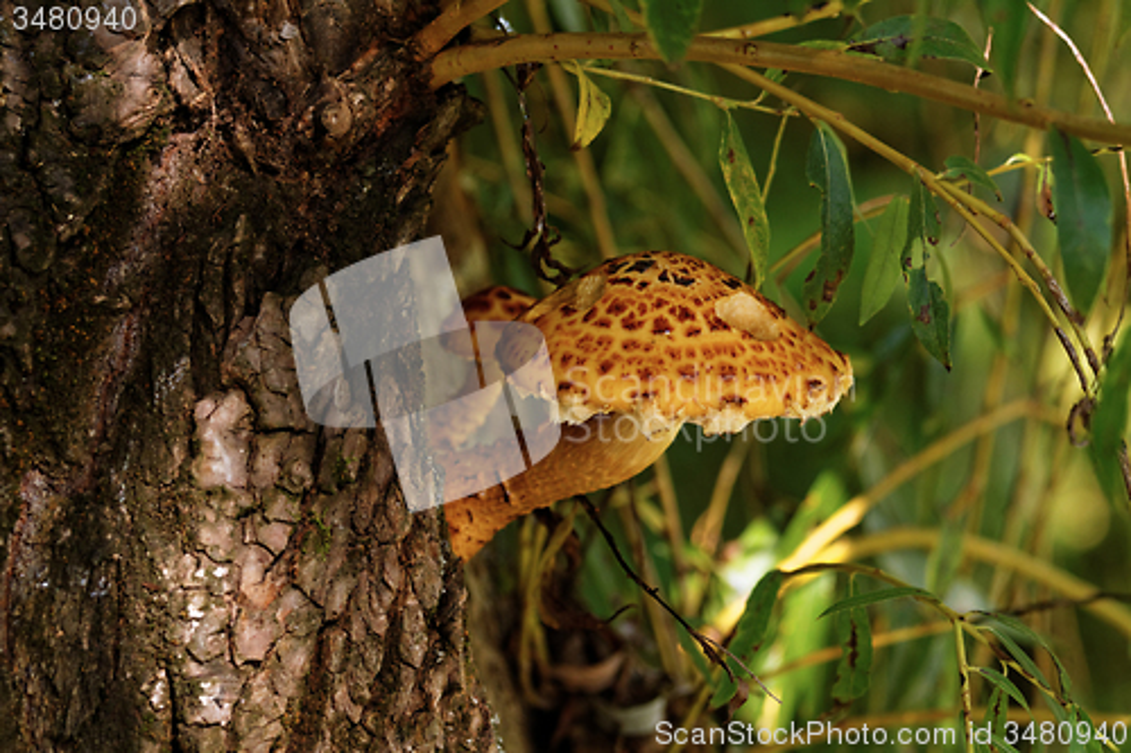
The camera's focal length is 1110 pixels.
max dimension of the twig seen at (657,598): 122 millimetres.
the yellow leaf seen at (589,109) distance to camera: 406 millimetres.
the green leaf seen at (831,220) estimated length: 69 millimetres.
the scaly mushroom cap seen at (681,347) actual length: 124 millimetres.
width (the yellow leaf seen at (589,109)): 13 millimetres.
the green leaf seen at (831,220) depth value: 394 millimetres.
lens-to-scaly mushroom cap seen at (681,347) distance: 402 millimetres.
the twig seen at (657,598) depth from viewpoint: 434 millimetres.
